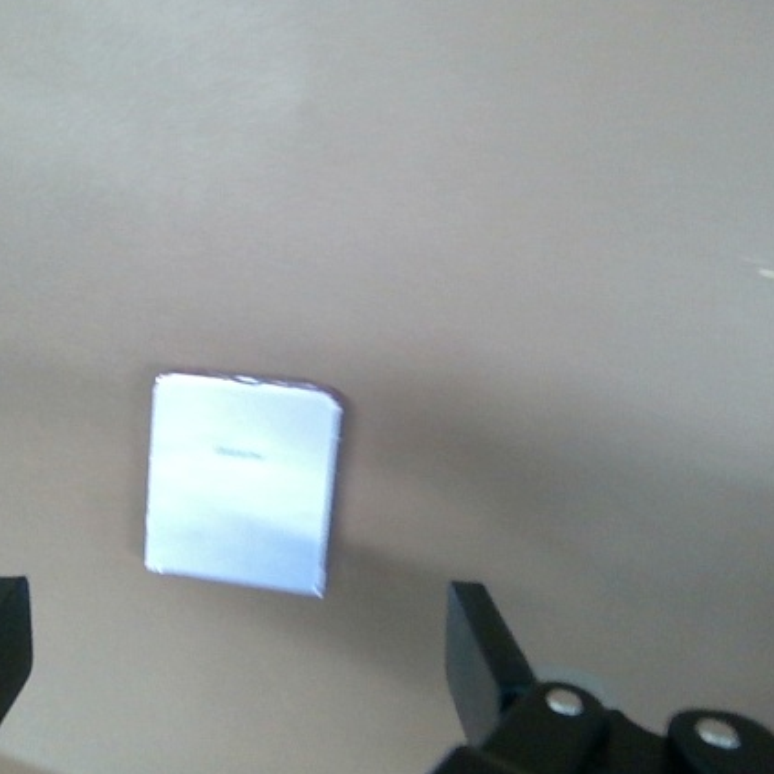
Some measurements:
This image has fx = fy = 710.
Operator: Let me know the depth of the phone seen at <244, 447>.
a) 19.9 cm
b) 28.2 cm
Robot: b
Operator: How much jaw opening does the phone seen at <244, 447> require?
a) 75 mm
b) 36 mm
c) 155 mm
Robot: a
